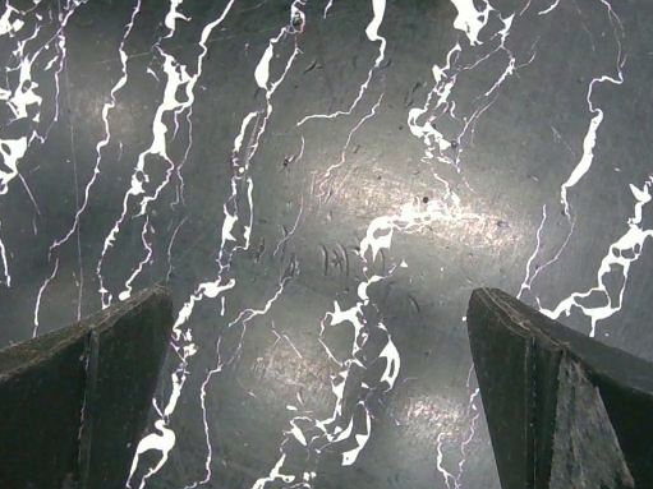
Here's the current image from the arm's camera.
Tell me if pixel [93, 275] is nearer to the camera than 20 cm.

nope

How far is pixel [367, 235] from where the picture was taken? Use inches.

Estimated at 11.8 in.

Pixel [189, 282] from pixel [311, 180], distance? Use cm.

About 9.8 cm apart.

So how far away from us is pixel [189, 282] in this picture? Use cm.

It's 31.4 cm away.

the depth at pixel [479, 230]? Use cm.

It's roughly 29.1 cm from the lens.

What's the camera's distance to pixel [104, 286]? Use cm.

32.2 cm, roughly.

